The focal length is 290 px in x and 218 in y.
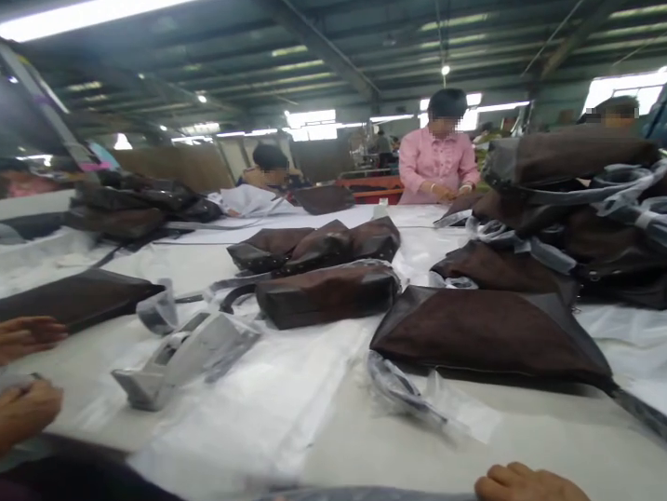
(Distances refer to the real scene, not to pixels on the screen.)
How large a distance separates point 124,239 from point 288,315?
3.696 feet

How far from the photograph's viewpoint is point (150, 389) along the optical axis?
1.543 feet

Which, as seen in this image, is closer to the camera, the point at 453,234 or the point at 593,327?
the point at 593,327

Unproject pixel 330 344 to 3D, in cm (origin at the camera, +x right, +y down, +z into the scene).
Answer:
(-0.6, 24.2, 54.4)

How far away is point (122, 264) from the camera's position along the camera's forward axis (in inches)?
47.55

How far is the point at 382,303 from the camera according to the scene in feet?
2.02

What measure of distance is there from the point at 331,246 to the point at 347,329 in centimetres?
33.9

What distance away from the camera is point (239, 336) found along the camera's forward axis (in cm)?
61.4

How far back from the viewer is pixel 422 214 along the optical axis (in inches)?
58.44

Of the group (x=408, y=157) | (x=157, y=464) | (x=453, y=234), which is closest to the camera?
(x=157, y=464)

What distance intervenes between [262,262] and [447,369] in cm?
64.7

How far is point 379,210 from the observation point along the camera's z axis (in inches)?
56.86

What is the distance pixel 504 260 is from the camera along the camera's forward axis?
2.114 feet

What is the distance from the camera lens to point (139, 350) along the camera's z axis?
0.66 metres

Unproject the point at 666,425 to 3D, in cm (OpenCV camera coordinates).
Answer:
(40.9, 28.2, 27.6)

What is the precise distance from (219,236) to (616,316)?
1486 mm

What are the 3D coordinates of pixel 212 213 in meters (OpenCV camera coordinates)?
(-0.649, -0.256, 1.738)

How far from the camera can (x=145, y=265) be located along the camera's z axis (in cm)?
116.2

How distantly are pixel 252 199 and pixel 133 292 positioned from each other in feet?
3.05

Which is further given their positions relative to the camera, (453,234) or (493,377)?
(453,234)

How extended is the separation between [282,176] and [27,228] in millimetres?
1157

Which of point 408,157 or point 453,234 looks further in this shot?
point 408,157

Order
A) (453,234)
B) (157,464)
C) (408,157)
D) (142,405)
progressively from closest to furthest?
(157,464), (142,405), (453,234), (408,157)
